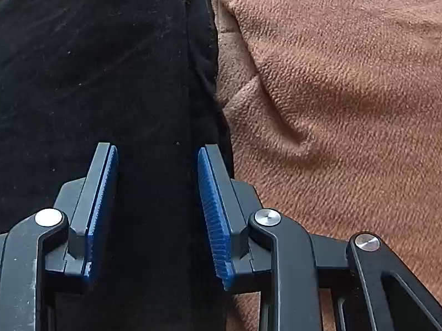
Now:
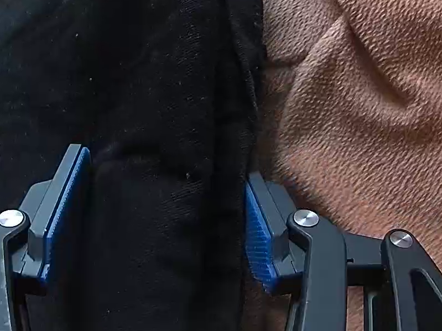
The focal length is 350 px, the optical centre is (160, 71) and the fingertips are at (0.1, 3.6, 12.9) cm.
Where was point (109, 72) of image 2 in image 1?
[91, 90]
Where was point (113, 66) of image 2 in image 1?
[95, 84]
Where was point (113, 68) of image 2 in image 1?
[95, 86]
